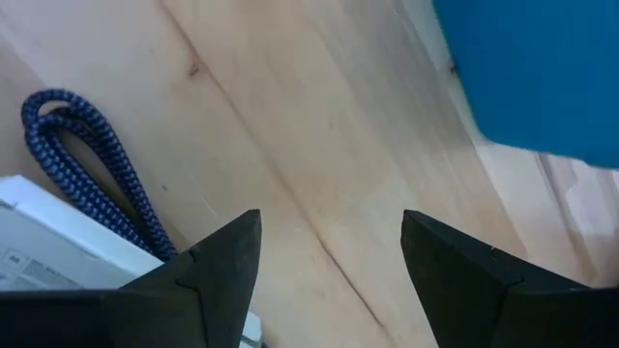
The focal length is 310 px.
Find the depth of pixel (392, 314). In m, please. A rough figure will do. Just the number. 0.15
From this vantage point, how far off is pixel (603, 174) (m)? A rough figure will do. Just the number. 0.20
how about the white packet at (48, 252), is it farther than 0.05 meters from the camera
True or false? true
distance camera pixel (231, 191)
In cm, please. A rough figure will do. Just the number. 12
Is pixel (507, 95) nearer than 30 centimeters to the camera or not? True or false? true
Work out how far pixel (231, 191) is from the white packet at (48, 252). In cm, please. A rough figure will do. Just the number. 6
